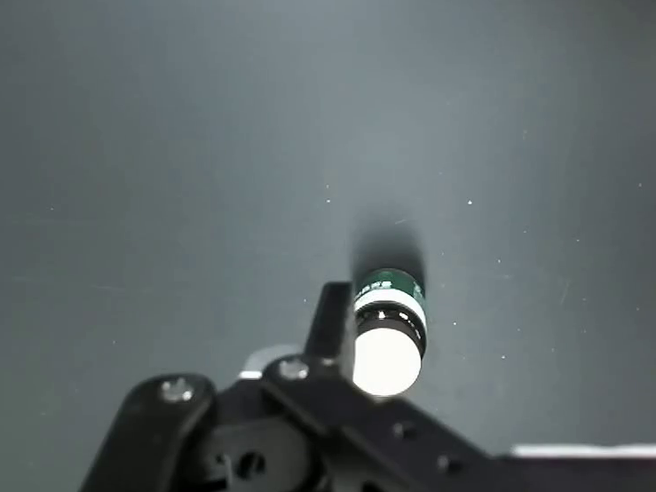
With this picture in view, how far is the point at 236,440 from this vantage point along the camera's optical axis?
0.114 metres

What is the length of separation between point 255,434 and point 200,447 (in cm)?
1.2

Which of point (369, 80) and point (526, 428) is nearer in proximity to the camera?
point (369, 80)

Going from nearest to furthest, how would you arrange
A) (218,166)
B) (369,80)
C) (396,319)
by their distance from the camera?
(396,319), (369,80), (218,166)

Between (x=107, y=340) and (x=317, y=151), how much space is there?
266 mm

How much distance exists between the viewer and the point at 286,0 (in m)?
0.510

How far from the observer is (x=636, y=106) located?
19.70 inches

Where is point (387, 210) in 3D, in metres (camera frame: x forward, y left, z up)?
(0.556, -0.052, 0.030)

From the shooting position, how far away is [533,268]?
0.557 meters

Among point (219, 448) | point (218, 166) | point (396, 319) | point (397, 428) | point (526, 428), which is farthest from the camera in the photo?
point (526, 428)

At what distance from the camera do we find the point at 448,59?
50.8cm

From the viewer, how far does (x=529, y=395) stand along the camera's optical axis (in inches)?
23.58

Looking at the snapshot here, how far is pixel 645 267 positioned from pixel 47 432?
1.916 feet

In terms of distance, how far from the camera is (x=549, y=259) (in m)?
0.552

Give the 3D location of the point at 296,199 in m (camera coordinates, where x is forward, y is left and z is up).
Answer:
(0.563, 0.025, 0.040)

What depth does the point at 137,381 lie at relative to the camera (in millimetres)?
642

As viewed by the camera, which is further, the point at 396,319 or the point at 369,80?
the point at 369,80

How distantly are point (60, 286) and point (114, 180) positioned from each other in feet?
0.377

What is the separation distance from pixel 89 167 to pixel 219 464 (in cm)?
50.6

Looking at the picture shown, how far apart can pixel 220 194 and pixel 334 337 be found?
0.455 m

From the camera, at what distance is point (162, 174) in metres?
0.570

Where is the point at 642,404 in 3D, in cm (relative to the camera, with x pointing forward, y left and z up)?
(58.8, -29.7, -15.1)

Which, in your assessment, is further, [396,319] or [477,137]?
[477,137]
